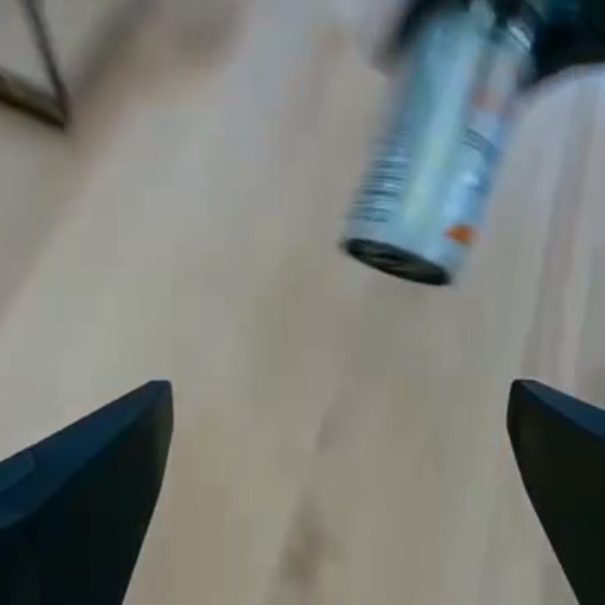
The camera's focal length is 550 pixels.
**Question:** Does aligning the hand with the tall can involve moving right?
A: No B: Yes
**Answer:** B

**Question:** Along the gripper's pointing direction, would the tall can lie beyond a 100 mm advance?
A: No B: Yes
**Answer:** B

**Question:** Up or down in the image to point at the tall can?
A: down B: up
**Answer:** B

